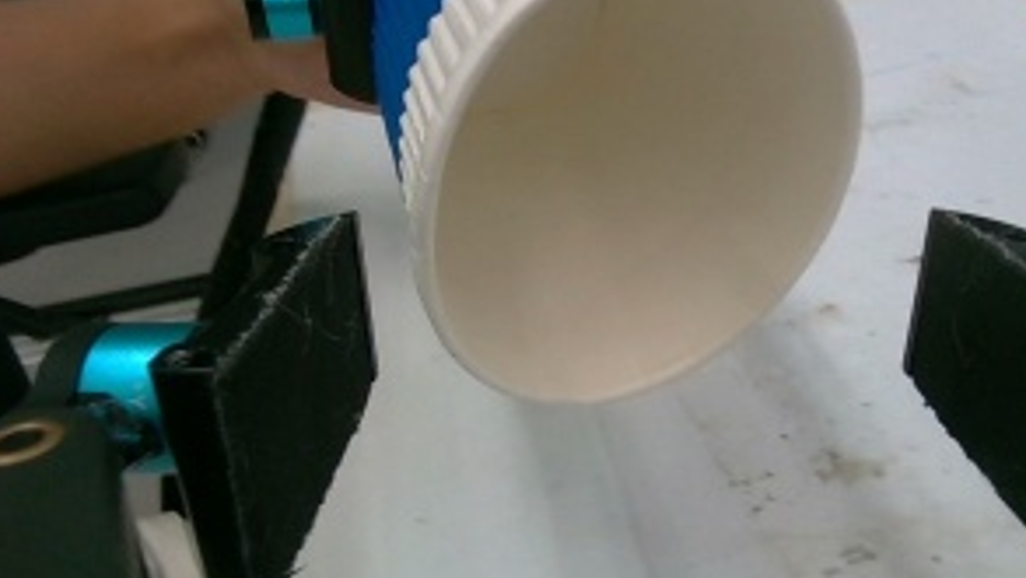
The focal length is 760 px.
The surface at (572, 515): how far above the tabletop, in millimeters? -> Approx. 0 mm
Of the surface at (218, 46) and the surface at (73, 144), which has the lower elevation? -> The surface at (73, 144)
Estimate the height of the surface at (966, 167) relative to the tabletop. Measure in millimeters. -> Approx. 0 mm
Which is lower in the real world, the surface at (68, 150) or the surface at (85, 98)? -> The surface at (68, 150)
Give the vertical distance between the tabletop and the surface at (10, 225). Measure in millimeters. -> Approx. 34 mm
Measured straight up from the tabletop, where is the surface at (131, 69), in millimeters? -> Approx. 93 mm
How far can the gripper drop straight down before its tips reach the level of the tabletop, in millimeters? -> Approx. 118 mm
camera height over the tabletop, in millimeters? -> Approx. 195 mm
